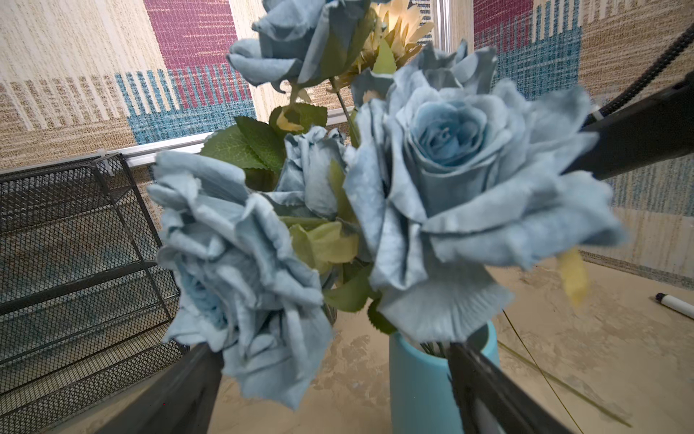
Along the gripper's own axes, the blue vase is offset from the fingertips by 6 cm right, 9 cm down and 2 cm forward.
